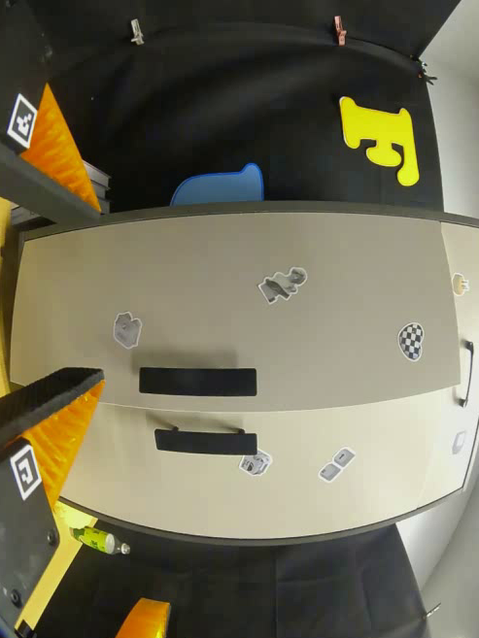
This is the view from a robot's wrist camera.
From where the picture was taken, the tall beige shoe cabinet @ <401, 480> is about 38.1 cm away.
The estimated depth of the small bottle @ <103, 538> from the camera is 58.3 cm.
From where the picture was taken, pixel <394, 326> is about 36.7 cm away.
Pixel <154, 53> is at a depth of 65.9 cm.
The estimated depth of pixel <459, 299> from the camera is 38.9 cm.
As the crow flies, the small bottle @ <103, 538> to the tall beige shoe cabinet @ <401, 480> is 78.2 cm.
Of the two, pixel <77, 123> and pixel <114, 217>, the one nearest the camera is pixel <114, 217>.
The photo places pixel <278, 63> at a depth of 68.8 cm.
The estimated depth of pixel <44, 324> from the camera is 39.8 cm.
